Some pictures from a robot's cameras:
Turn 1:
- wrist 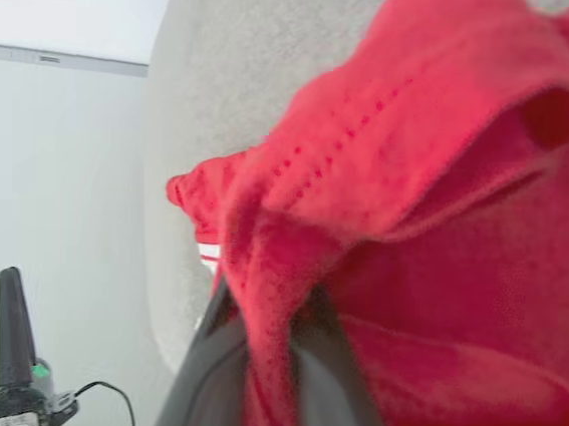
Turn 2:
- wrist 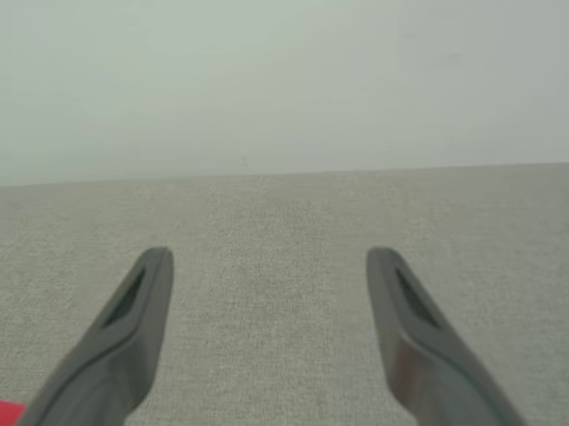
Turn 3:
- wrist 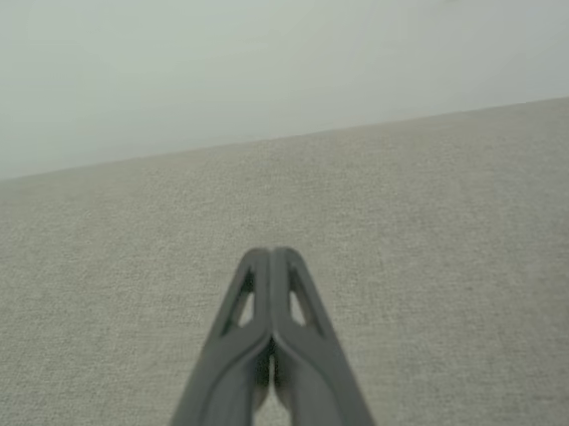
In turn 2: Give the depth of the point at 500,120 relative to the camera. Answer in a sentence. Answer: The distance from the camera to the point at 500,120 comes out to 63.0 cm.
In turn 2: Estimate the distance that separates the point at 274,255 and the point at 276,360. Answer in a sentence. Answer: The distance separating the point at 274,255 and the point at 276,360 is roughly 10.7 cm.
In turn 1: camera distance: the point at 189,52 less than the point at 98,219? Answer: yes
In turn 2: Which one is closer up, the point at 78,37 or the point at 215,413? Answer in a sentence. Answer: For the point at 78,37 versus the point at 215,413, closer to the camera is the point at 215,413.
